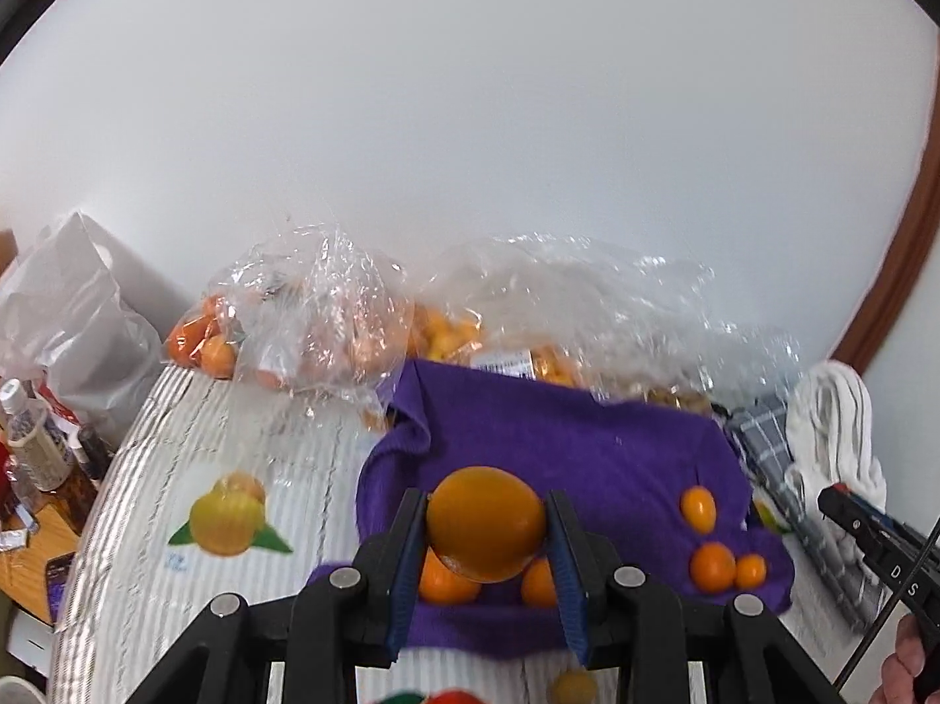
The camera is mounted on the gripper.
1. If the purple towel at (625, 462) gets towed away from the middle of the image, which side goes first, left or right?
right
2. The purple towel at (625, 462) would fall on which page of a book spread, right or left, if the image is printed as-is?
right
